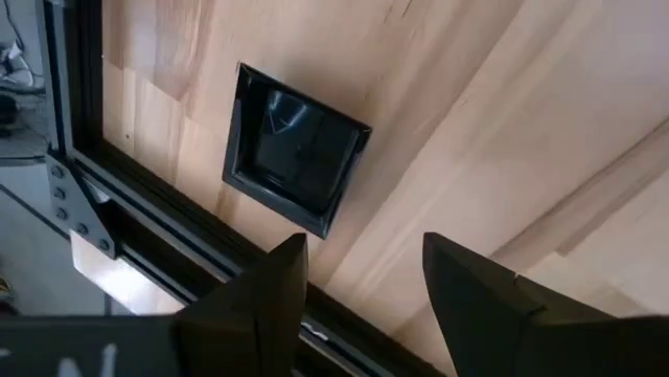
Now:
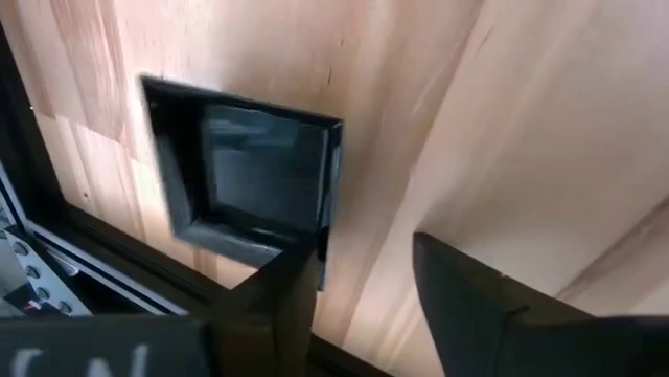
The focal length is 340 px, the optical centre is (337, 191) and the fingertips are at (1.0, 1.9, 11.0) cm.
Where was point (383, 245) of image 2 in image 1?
[376, 213]
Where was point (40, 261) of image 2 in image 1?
[74, 185]
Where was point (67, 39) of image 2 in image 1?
[161, 14]
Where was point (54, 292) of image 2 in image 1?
[75, 215]
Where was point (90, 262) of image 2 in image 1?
[124, 193]
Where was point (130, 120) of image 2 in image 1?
[196, 88]
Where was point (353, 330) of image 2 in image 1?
[339, 273]
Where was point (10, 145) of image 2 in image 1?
[78, 81]
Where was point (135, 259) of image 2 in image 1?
[163, 197]
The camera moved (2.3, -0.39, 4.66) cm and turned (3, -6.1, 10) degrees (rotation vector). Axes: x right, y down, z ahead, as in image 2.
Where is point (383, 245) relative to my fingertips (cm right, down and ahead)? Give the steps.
Same point in image 1: (376, 213)
Lens distortion: small
Corrected for the turn = (376, 213) rotated by (-3, 6.1, -10) degrees = (418, 221)
Parallax in x = 418 − 383 = 35 px
Pixels from centre = 418 − 337 = 81 px
Depth = (focal length × move right − pixels from centre × move ahead) / parallax = (340 × 2.3 − 81 × 4.66) / 35 = (782 − 377.46) / 35 = 404.54 / 35 = 11.6 cm
Right of the camera = (x − centre x) × depth / focal length = (383 − 337) × 11.6 / 340 = 1.6 cm
Down from the camera = (y − centre y) × depth / focal length = (245 − 191) × 11.6 / 340 = 1.8 cm
Offset = (right, down, depth) − fingertips = (1.6, 1.8, 11.6) − (1.0, 1.9, 11.0) = (0.6, -0.1, 0.6) cm
Between the fingers? maybe
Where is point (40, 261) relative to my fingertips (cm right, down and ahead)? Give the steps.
Same point in image 1: (74, 185)
Lens distortion: small
Corrected for the turn = (74, 185) rotated by (-3, 6.1, -10) degrees = (131, 242)
Parallax in x = 131 − 40 = 91 px
Pixels from centre = 131 − 337 = -206 px
Depth = (focal length × move right − pixels from centre × move ahead) / parallax = (340 × 2.3 − (-206) × 4.66) / 91 = (782 − (-959.96)) / 91 = 1741.96 / 91 = 19.1 cm
Right of the camera ≈ -16.9 cm
Down from the camera ≈ 4.0 cm
Offset = (right, down, depth) − fingertips = (-16.9, 4.0, 19.1) − (1.0, 1.9, 11.0) = (-17.9, 2.1, 8.1) cm
Between the fingers? no
